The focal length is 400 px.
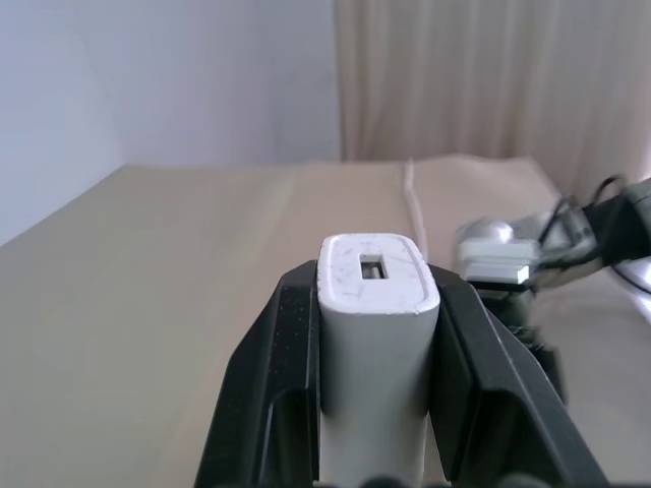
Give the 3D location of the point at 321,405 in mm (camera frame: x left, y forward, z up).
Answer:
(1, 77, -31)

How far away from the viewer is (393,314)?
0.216ft

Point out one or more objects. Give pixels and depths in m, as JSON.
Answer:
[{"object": "charger", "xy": [374, 336], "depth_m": 0.067}]

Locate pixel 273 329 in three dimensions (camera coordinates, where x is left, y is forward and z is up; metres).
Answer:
(0.009, 0.068, -0.014)

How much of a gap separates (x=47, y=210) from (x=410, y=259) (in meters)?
0.72

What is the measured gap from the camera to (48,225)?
2.071ft

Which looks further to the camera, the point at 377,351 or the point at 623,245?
the point at 623,245

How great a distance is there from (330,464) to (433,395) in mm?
27

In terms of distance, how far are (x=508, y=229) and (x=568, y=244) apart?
0.302 ft

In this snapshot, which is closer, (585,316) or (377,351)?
(377,351)

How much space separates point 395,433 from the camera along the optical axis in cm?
7.6

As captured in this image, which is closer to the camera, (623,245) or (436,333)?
(436,333)

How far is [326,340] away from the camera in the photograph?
7.1cm

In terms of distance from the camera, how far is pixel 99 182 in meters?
0.77

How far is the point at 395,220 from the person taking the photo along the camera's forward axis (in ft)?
1.80

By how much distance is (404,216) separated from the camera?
55.8cm

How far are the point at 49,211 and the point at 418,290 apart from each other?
2.411 feet

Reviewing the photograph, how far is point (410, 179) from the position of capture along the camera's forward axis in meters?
0.65
